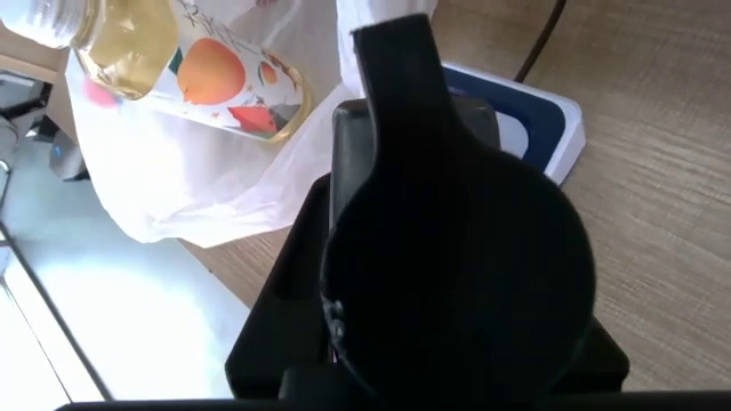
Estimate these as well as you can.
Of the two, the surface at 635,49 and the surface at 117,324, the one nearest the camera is the surface at 635,49.
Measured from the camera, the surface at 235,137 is 32 cm away.
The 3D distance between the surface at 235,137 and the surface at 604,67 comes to 27 cm.
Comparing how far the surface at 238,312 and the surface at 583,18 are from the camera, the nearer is the surface at 583,18.
